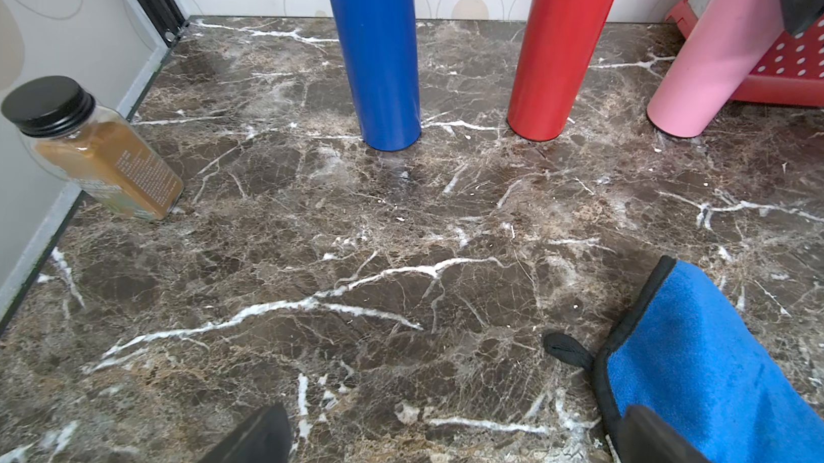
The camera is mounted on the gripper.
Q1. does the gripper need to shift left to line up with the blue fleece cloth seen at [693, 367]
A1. Nope.

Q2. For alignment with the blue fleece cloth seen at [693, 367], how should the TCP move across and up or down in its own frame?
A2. Right 15 cm; down 7 cm.

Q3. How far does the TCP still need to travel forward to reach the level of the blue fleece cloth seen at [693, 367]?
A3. 9 cm.

